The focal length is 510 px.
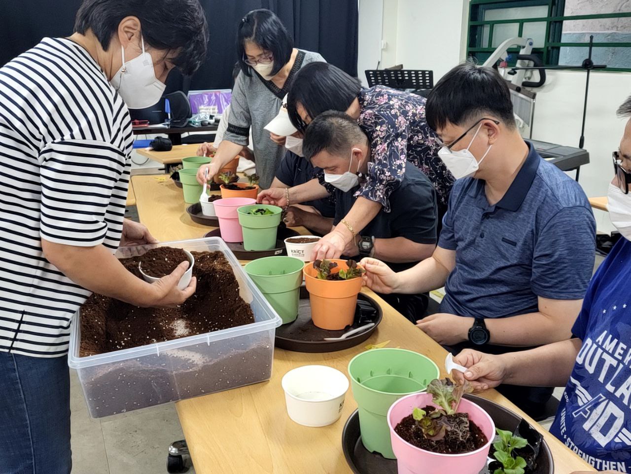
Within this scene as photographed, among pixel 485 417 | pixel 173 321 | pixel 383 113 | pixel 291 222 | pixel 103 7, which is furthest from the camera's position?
pixel 291 222

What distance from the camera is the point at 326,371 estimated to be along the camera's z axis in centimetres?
101

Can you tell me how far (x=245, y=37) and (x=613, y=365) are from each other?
1861 mm

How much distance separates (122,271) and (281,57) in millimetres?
1508

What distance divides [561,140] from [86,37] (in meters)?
4.25

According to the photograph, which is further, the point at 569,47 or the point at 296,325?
the point at 569,47

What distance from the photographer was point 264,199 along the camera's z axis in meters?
2.13

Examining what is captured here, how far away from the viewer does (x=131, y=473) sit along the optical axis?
2.03 m

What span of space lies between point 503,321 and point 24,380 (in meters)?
1.14

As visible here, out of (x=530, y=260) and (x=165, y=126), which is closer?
(x=530, y=260)

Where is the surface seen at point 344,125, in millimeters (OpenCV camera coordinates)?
(96, -372, 1701)

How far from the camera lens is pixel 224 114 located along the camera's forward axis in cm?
353

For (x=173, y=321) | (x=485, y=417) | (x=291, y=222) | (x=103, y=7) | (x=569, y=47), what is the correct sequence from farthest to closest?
1. (x=569, y=47)
2. (x=291, y=222)
3. (x=173, y=321)
4. (x=103, y=7)
5. (x=485, y=417)

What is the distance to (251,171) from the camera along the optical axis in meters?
3.19

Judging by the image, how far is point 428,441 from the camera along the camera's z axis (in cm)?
71

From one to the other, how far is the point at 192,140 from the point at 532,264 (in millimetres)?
4522

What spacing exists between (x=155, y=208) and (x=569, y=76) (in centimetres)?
360

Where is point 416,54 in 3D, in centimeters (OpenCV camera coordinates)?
(113, -204, 573)

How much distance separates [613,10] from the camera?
3.91 m

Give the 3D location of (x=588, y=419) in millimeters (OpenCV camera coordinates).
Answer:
(562, 375, 1051)

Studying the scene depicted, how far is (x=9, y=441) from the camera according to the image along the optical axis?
1.15 m

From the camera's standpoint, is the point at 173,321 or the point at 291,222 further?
the point at 291,222

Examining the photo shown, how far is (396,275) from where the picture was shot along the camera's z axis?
1523 millimetres
